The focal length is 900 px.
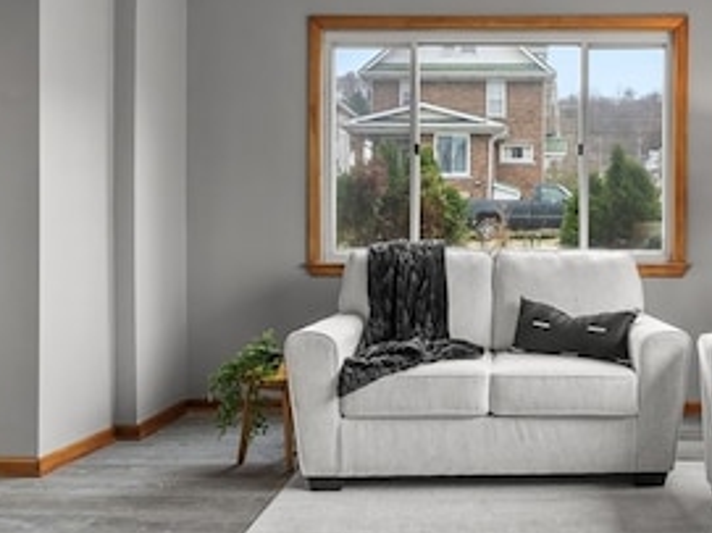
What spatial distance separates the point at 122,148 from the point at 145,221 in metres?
0.38

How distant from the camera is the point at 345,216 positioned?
5.24 meters

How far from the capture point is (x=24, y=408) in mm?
4091

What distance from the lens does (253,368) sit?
13.4 ft

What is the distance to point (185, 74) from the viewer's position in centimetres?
527

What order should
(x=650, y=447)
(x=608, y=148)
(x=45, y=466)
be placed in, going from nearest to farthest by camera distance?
(x=650, y=447) → (x=45, y=466) → (x=608, y=148)

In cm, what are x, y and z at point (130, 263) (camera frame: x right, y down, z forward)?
(-108, -2, 469)

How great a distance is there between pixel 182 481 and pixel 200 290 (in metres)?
1.63

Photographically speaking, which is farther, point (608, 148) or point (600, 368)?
point (608, 148)

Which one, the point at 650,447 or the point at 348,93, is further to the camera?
the point at 348,93

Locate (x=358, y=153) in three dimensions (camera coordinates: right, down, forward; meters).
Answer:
(0.03, -0.65, 5.22)

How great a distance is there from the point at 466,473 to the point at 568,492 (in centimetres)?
41

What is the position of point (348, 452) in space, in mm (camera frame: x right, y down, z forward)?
(-15, 730, 3602)

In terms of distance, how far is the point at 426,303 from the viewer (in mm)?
4240

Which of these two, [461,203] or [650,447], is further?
[461,203]

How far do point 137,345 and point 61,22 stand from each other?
1559 millimetres

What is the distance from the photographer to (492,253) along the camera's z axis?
437 centimetres

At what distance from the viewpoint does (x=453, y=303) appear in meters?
4.25

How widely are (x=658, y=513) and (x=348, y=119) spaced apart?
294cm

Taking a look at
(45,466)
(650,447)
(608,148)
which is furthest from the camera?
(608,148)

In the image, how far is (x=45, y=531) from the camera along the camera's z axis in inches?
130

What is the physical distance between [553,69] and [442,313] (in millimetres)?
1678

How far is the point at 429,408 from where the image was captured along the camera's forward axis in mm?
3559
